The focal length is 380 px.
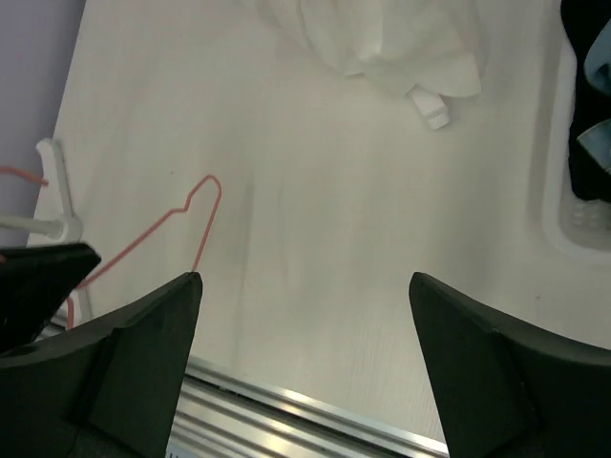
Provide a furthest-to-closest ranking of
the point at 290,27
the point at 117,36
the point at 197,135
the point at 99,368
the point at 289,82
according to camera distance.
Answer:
the point at 117,36, the point at 197,135, the point at 289,82, the point at 290,27, the point at 99,368

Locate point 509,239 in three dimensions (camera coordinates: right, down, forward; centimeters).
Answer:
(23.1, 0.8, 43.0)

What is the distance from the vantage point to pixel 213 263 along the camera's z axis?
56.8 centimetres

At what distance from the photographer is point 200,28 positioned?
0.64m

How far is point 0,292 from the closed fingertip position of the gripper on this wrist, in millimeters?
196

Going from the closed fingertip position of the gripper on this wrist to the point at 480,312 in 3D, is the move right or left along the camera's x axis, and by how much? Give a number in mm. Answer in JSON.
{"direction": "right", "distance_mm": 49}

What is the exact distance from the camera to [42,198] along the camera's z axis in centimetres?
72.2

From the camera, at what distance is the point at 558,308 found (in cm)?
40.4

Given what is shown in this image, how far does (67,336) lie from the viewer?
0.291ft

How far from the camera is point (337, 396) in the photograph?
47.7cm

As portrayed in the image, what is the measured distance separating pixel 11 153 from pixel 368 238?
0.70 m

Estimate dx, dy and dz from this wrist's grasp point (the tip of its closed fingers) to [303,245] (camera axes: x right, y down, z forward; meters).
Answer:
(-0.007, -0.002, 0.371)

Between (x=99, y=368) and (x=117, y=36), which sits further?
(x=117, y=36)

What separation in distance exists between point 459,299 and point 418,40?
12.01 inches

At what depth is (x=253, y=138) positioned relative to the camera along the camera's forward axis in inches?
22.48

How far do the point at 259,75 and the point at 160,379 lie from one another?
0.56 m

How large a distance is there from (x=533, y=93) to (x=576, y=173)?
121 mm

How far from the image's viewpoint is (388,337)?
0.46 metres

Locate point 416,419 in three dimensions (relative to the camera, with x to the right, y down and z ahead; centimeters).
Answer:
(12.8, 22.1, 44.1)

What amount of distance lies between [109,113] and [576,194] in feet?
2.44

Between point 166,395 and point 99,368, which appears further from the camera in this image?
point 166,395

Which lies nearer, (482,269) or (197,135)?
(482,269)

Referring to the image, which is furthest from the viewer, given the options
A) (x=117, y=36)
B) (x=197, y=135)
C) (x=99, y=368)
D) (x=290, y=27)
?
(x=117, y=36)

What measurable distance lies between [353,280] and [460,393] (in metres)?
0.39

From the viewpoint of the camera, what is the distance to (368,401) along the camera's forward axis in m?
0.46

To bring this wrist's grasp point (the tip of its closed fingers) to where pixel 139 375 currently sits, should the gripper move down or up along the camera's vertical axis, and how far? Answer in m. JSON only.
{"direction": "down", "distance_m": 0.018}

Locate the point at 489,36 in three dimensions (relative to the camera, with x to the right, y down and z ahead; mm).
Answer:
(227, -247, 465)
